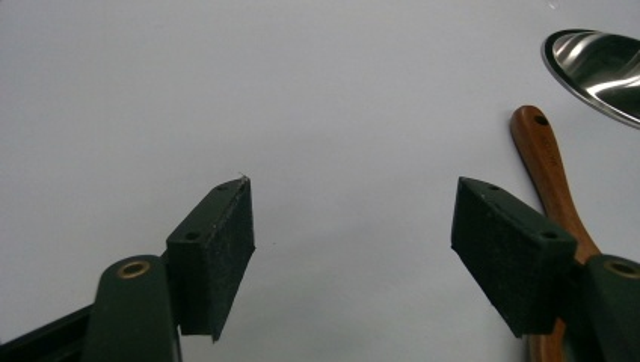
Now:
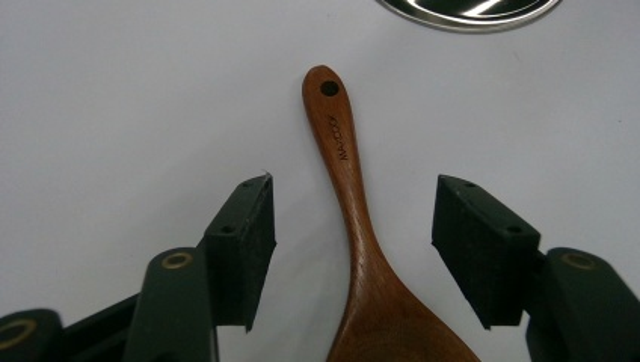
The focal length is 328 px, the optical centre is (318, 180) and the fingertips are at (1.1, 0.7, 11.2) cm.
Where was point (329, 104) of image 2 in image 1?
[541, 129]
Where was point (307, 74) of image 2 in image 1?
[518, 109]
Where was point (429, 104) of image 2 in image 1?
[610, 163]
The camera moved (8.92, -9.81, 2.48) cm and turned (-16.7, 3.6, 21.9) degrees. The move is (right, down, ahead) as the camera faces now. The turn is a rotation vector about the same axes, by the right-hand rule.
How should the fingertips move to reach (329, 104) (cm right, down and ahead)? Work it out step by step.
Same point in image 1: (541, 129)
Lens distortion: small
Without the rotation = (541, 129) rotated by (16.7, -3.6, -21.9) degrees = (483, -57)
Parallax in y = -57 - 104 = -161 px
Pixels from centre = -57 - 180 = -237 px
Depth = (focal length * move down - pixels from centre * move ahead) / parallax = (328 * (-9.81) - (-237) * 2.48) / (-161) = (-3217.68 - (-587.76)) / (-161) = -2629.92 / (-161) = 16.3 cm
Right of the camera = (x - centre x) * depth / focal length = (329 - 318) * 16.3 / 328 = 0.5 cm
Down from the camera = (y - centre y) * depth / focal length = (104 - 180) * 16.3 / 328 = -3.8 cm
Offset = (right, down, depth) - fingertips = (0.5, -3.8, 16.3) - (1.1, 0.7, 11.2) = (-0.6, -4.5, 5.1) cm
Would the fingertips close on that exact spot? no
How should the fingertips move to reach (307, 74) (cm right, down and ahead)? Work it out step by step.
Same point in image 1: (518, 109)
Lens distortion: small
Without the rotation = (518, 109) rotated by (16.7, -3.6, -21.9) degrees = (454, -72)
Parallax in x = 454 - 307 = 147 px
Pixels from centre = 454 - 318 = 136 px
Depth = (focal length * move right - pixels from centre * move ahead) / parallax = (328 * 8.92 - 136 * 2.48) / 147 = (2925.76 - 337.28) / 147 = 2588.48 / 147 = 17.6 cm
Right of the camera = (x - centre x) * depth / focal length = (307 - 318) * 17.6 / 328 = -0.6 cm
Down from the camera = (y - centre y) * depth / focal length = (74 - 180) * 17.6 / 328 = -5.7 cm
Offset = (right, down, depth) - fingertips = (-0.6, -5.7, 17.6) - (1.1, 0.7, 11.2) = (-1.7, -6.4, 6.4) cm
Would the fingertips close on that exact spot? no
